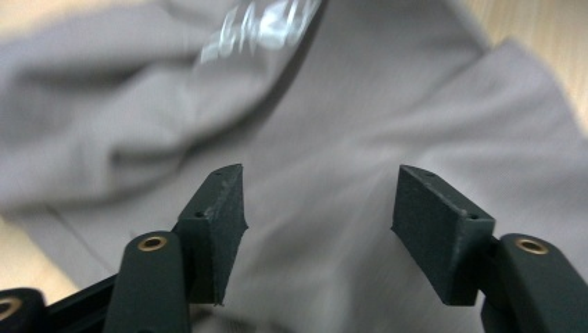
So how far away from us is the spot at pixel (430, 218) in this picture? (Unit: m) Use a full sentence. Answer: Looking through the camera, the spot at pixel (430, 218) is about 0.078 m away.
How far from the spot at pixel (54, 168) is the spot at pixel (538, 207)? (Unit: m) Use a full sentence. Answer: The actual distance between the spot at pixel (538, 207) and the spot at pixel (54, 168) is close to 0.194 m.
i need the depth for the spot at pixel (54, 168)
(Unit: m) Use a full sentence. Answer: Measured from the camera, the spot at pixel (54, 168) is 0.112 m away.
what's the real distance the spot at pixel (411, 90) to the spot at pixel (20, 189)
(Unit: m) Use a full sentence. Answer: The estimated distance from the spot at pixel (20, 189) to the spot at pixel (411, 90) is 0.179 m.
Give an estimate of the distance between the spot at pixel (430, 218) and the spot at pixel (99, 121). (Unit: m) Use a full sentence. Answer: The distance of the spot at pixel (430, 218) from the spot at pixel (99, 121) is about 0.127 m.
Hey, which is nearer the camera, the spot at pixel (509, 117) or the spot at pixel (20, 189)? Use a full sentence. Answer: In the depth comparison of the spot at pixel (509, 117) and the spot at pixel (20, 189), the closer one is the spot at pixel (20, 189).
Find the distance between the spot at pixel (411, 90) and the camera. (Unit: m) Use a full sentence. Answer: Along the camera's viewing axis, the spot at pixel (411, 90) is 0.163 m out.
